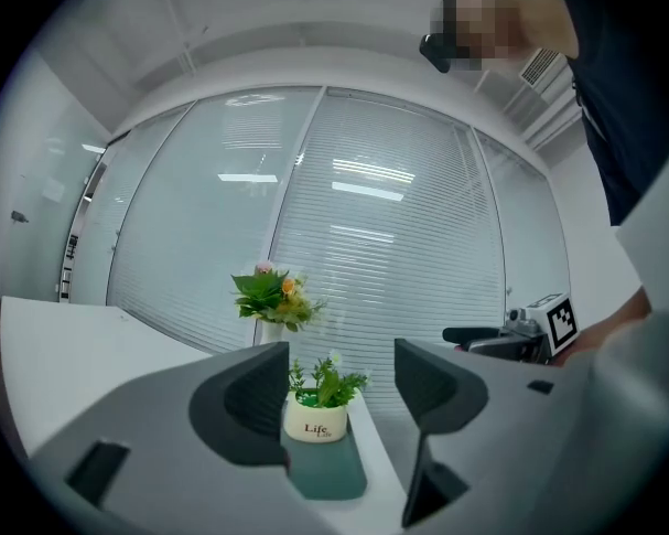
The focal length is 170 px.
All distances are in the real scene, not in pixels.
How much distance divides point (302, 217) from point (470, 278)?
0.726 m

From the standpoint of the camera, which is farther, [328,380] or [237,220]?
[237,220]

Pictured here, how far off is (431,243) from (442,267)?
4.18 inches

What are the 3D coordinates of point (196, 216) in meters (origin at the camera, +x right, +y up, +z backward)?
(-0.597, 0.217, -0.584)

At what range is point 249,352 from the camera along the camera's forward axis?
6.4 centimetres

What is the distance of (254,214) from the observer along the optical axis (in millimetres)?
592

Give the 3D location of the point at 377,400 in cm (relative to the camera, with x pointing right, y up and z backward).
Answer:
(15.2, -48.6, -49.5)

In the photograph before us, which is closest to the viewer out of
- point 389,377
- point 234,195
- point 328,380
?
point 328,380

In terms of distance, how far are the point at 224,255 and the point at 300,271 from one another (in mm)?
305

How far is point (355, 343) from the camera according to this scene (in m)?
0.536

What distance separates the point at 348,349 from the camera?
0.533 meters

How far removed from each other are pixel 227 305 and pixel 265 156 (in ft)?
2.152

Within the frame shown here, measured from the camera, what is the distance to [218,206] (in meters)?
0.594

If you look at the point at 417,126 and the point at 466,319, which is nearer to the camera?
the point at 466,319

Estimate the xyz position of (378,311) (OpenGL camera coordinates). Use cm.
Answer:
(15.3, -15.4, -55.3)

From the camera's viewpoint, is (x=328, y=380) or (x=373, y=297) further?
(x=373, y=297)

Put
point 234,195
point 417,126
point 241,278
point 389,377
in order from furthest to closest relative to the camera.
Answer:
point 417,126 → point 234,195 → point 389,377 → point 241,278

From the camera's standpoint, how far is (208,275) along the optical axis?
0.551 m

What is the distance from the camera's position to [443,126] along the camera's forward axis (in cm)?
74.1

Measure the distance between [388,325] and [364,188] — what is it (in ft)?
1.779

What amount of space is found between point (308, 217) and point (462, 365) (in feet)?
2.017

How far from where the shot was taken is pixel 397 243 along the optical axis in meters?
0.593

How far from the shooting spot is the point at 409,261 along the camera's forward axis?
0.581m
